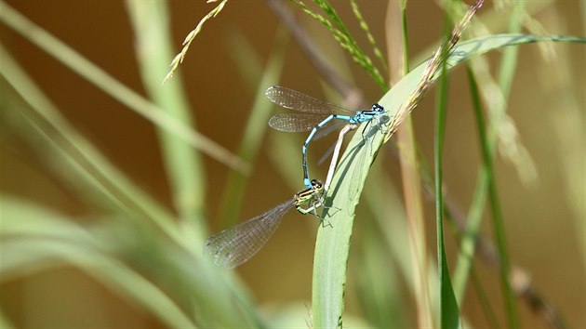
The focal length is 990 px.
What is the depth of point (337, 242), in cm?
16.5
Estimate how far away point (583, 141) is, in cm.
25.5
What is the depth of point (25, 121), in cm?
22.2
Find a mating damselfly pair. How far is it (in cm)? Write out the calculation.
Location: (314, 190)
Opposite edges: (229, 266), (333, 104)
Apparent size = √((333 − 229)² + (266 − 104)²) = 193 px
Physical size ≈ 4.3 cm
Distance from the camera = focal length × physical size / apparent size = 990 × 4.3 / 193 = 22.1 cm
